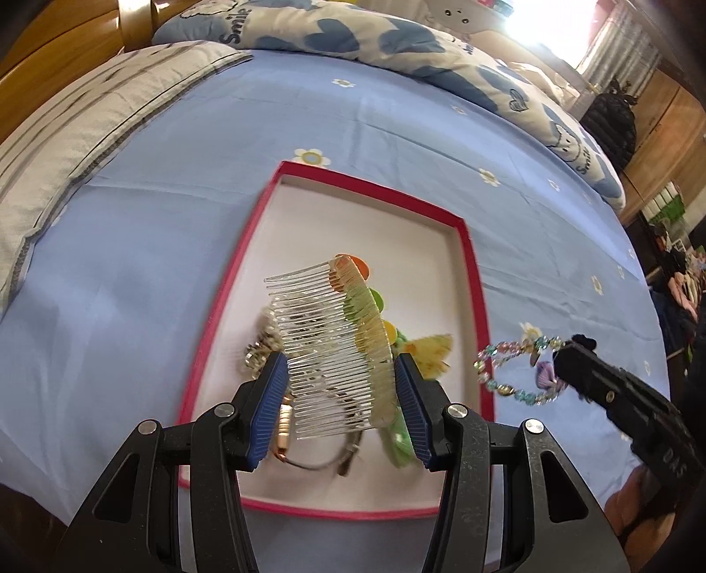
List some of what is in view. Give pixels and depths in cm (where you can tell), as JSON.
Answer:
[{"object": "bracelet", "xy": [514, 370]}, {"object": "red-rimmed white box", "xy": [475, 282], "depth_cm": 24.2}, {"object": "gold-clasped bangle", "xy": [309, 459]}, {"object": "clear hair comb", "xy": [336, 348]}]

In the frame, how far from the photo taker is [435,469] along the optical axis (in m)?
0.066

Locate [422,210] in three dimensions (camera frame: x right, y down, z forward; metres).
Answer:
(0.090, -0.088, 0.284)

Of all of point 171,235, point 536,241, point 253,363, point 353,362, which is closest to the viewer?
point 353,362

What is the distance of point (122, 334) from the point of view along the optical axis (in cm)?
15.4

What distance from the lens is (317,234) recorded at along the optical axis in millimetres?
245

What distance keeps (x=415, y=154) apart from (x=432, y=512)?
427 mm

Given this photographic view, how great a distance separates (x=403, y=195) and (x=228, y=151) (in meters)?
0.211

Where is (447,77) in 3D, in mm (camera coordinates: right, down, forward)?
(304, -607, 556)

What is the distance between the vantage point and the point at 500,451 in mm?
61

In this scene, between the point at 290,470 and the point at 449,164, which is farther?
the point at 449,164

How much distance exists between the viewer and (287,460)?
0.444ft

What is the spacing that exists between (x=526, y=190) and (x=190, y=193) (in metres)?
0.573

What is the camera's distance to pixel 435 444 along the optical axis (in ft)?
0.221

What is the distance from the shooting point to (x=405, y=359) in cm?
11.1

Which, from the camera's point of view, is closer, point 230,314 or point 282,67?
point 230,314

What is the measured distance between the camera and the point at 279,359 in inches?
4.35

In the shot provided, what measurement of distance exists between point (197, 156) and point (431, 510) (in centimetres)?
40.1
